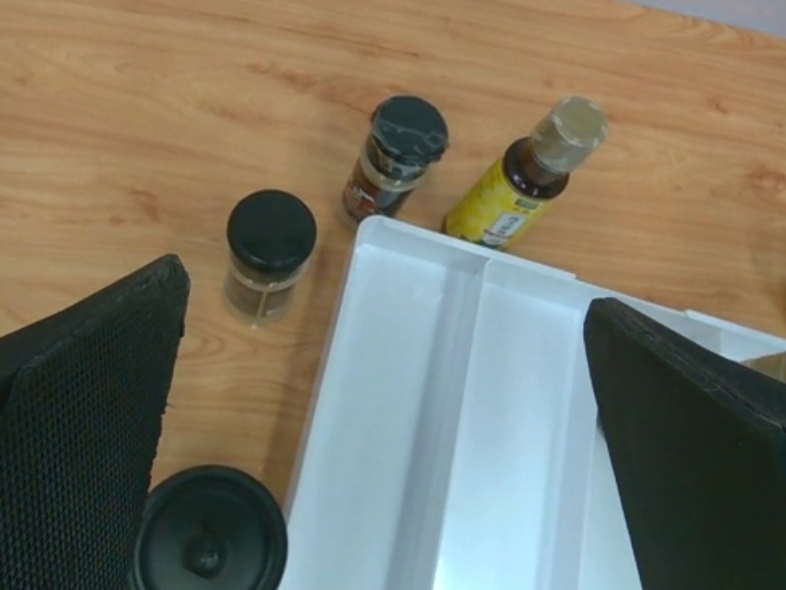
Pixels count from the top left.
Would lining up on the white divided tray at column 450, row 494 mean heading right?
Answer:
yep
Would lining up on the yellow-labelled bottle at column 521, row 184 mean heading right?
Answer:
yep
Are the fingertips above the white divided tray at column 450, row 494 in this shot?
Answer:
yep
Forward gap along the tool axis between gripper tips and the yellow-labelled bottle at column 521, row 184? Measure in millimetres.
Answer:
163 mm
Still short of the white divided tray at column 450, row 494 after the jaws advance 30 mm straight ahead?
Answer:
yep
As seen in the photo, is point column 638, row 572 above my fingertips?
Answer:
nope
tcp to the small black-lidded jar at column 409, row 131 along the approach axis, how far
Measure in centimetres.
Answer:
17.9 cm
